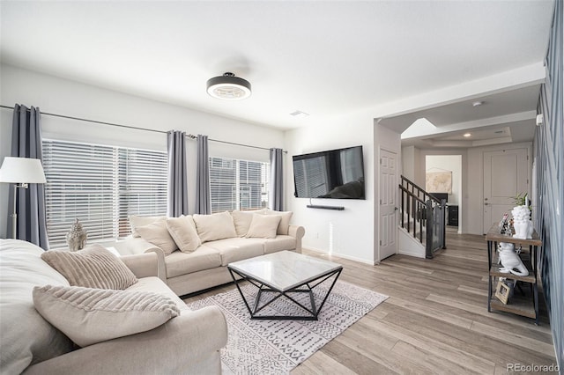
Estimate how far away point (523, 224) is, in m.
2.316
